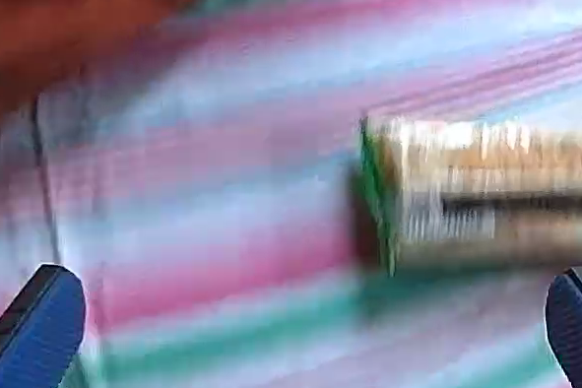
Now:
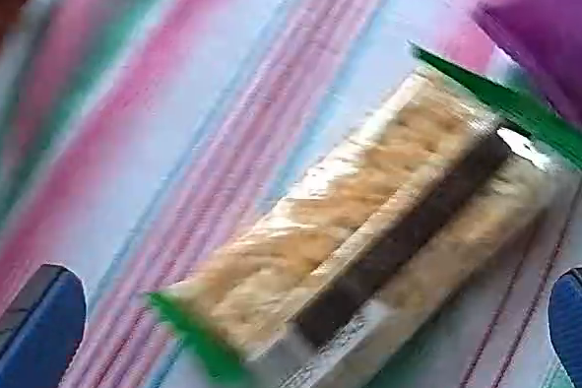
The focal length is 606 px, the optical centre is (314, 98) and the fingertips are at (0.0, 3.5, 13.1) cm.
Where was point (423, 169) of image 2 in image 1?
[558, 174]
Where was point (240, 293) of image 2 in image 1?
[420, 150]
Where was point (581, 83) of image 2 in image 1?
out of view
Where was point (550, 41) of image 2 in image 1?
out of view
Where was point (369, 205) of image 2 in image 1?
[521, 170]
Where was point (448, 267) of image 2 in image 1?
[536, 242]
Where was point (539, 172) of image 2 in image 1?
out of view
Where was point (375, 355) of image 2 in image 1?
[462, 255]
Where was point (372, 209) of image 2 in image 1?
[521, 173]
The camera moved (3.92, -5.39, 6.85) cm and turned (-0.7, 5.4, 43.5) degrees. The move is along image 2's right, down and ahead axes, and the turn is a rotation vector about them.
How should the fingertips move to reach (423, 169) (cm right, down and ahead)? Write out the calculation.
Match in image 1: (558, 174)
Lens distortion: noticeable, but triangulation still works here
With the camera's turn undone = (558, 174) rotated by (0.7, -5.4, -43.5) degrees = (482, 2)
Shift in y = 2 − 169 = -167 px
Pixels from centre = 2 − 98 = -96 px
Depth = (focal length × move down − pixels from centre × move ahead) ÷ shift = (606 × (-5.39) − (-96) × 6.85) ÷ (-167) = (-3266.34 − (-657.6)) ÷ (-167) = -2608.74 ÷ (-167) = 15.6 cm
Right of the camera = (x − centre x) × depth ÷ focal length = (423 − 314) × 15.6 ÷ 606 = 2.8 cm
Down from the camera = (y − centre y) × depth ÷ focal length = (169 − 98) × 15.6 ÷ 606 = 1.8 cm
From the fingertips = (right, down, depth) − fingertips = (2.8, 1.8, 15.6) − (0.0, 3.5, 13.1) = (2.8, -1.7, 2.5) cm
Between the fingers? no
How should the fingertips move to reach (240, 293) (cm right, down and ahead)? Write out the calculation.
Match in image 1: (420, 150)
Lens distortion: small
With the camera's turn undone = (420, 150) rotated by (0.7, -5.4, -43.5) degrees = (371, 77)
Shift in y = 77 − 293 = -216 px
Pixels from centre = 77 − 98 = -21 px
Depth = (focal length × move down − pixels from centre × move ahead) ÷ shift = (606 × (-5.39) − (-21) × 6.85) ÷ (-216) = (-3266.34 − (-143.85)) ÷ (-216) = -3122.49 ÷ (-216) = 14.5 cm
Right of the camera ≈ -1.9 cm
Down from the camera ≈ 4.9 cm
From the fingertips = (right, down, depth) − fingertips = (-1.9, 4.9, 14.5) − (0.0, 3.5, 13.1) = (-1.9, 1.4, 1.4) cm
Between the fingers? maybe
